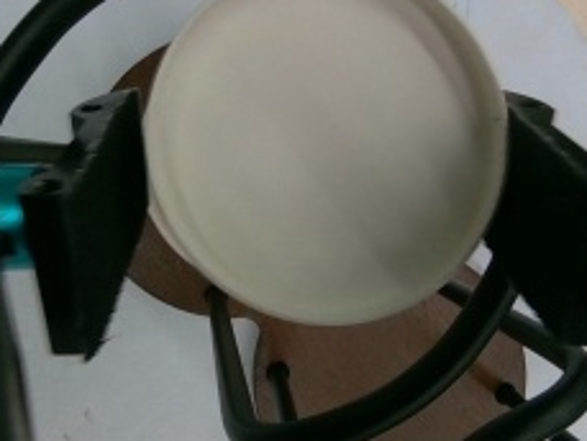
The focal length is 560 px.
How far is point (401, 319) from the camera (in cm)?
21.2
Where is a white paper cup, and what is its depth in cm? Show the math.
Position in the image: (326, 114)
Edge pixels: (188, 23), (463, 259)
Span in pixels = √((463 − 188)² + (259 − 23)²) = 362 px
True span ≈ 6.0 cm
Depth = focal length × true span ÷ span in pixels = 560 × 6.0 ÷ 362 = 9.3 cm
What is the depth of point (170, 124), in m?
0.095
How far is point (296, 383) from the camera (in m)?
0.208
